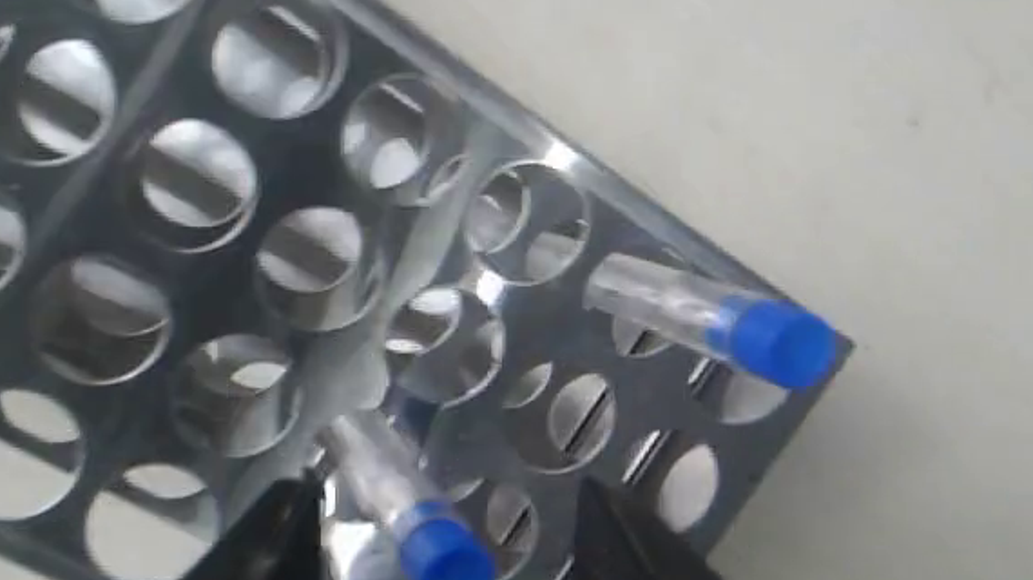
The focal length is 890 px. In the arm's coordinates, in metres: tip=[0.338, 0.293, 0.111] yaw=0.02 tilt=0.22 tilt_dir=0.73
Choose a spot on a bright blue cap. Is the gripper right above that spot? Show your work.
Bright blue cap: pixel (448, 568)
Spot straight below the gripper: (420, 458)
Error right in the image ≈ 0.001 m
Error up in the image ≈ -0.008 m
Image right, in the arm's axes = (cos(yaw), sin(yaw)) = (cos(0.02), sin(0.02)) = (1.000, 0.020)
Image up, in the arm's axes = (-sin(yaw), cos(yaw)) = (-0.020, 1.000)
Move = error right × image right + error up × image up = 0.001 × (1.000, 0.020) + (-0.008) × (-0.020, 1.000) = (0.001, -0.008) m
Goal = tip + move = (0.338, 0.293) + (0.001, -0.008) = (0.339, 0.285) m
Length of the move = √(0.001² + (-0.008)²) = 0.008 m
Lined up (within 0.02 m)? 0.008 < 0.02, so yes
